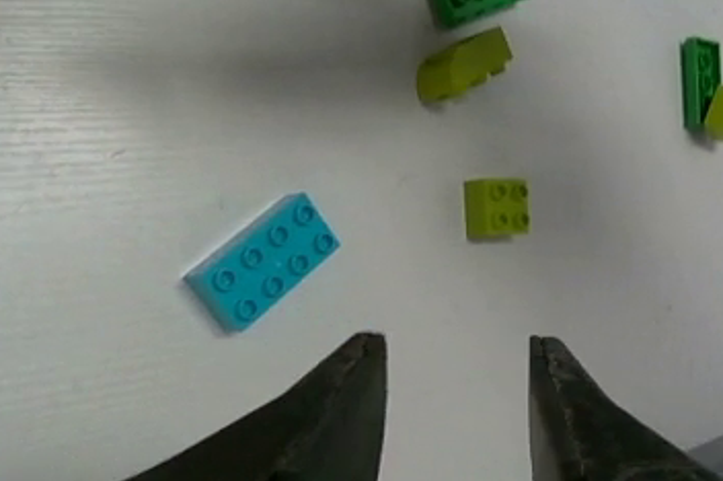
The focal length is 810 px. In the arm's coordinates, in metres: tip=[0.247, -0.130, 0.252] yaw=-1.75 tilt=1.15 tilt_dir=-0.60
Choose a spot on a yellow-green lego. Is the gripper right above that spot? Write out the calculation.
Yellow-green lego: at (461, 68)
Going straight down, the gripper lands at: (81, 345)
Error right in the picture ≈ 0.167 m
Error up in the picture ≈ 0.144 m
Picture right, in the arm's axes = (cos(yaw), sin(yaw)) = (cos(-1.75), sin(-1.75)) = (-0.178, -0.984)
Picture up, in the arm's axes = (-sin(yaw), cos(yaw)) = (0.984, -0.178)
Move = error right * picture right + error up * picture up = 0.167 * (-0.178, -0.984) + 0.144 * (0.984, -0.178) = (0.112, -0.190) m
New position = tip + move = (0.247, -0.130) + (0.112, -0.190) = (0.359, -0.320) m
Length of the move = sqrt(0.112^2 + (-0.190)^2) = 0.221 m
Lined up (within 0.02 m)? 0.221 >= 0.02, so no
